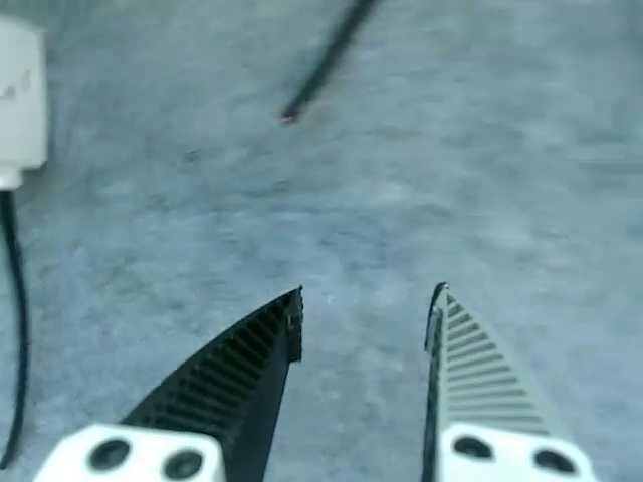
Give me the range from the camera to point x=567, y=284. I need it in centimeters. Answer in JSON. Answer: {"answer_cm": 14.5}
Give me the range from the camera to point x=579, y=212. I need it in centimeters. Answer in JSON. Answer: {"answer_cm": 14.3}
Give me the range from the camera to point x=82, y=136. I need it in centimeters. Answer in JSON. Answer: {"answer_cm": 18.4}
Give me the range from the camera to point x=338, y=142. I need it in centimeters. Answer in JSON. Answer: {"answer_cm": 15.9}
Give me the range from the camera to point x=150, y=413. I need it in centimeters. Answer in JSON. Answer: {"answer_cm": 8.4}
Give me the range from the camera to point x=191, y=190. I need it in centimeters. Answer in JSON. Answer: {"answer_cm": 17.5}
